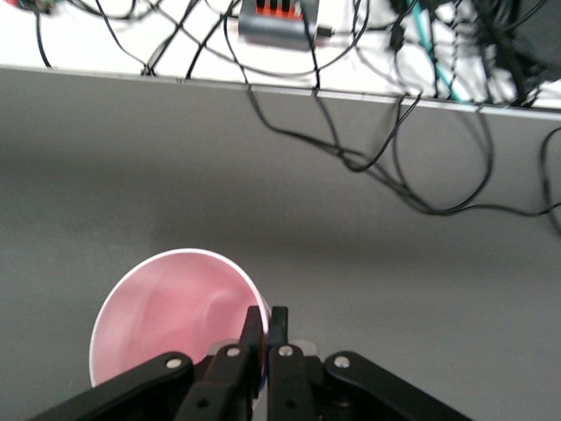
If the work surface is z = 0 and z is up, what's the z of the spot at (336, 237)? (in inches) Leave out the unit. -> 0.0
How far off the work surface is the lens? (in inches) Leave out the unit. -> 14.9
